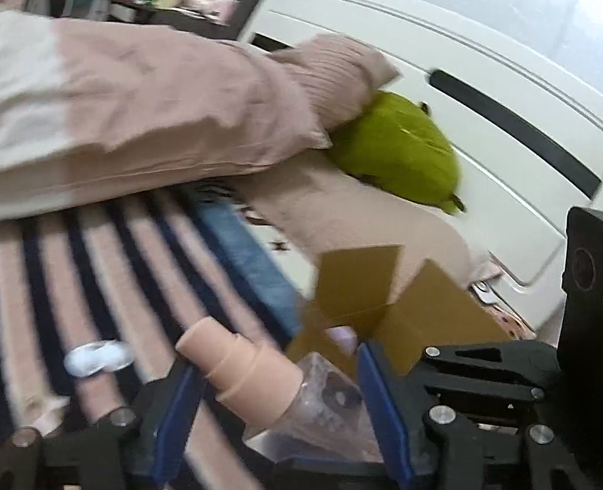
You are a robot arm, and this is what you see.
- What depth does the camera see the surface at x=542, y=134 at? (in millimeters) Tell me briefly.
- Measured from the camera, the surface at x=542, y=134 is 672mm away.
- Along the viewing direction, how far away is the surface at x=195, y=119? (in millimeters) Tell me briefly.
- The estimated depth of the surface at x=195, y=119 from the camera is 493mm.
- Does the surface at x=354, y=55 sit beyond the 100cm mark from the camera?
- no
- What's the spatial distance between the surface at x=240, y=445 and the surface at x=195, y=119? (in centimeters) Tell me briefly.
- Straight-line distance, the surface at x=240, y=445 to the surface at x=195, y=119: 44.1cm.
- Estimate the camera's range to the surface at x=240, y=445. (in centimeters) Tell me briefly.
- Measured from the camera, the surface at x=240, y=445 is 29.0cm away.
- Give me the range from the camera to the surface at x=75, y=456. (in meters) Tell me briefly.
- The depth of the surface at x=75, y=456 is 0.058m.
